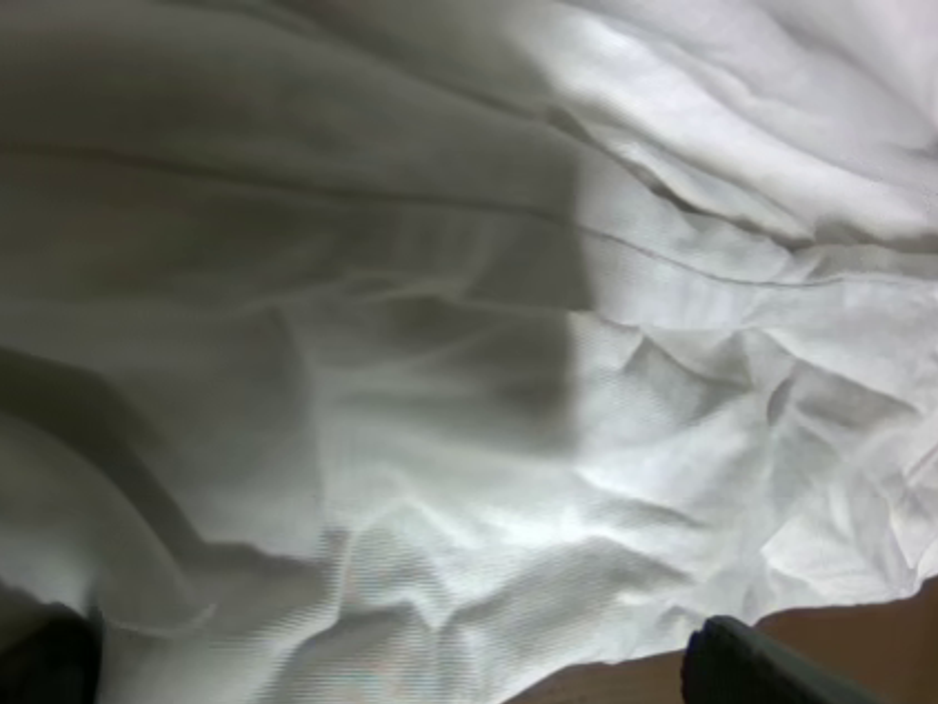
the white cloth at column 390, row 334 separation from fingertips: 2in
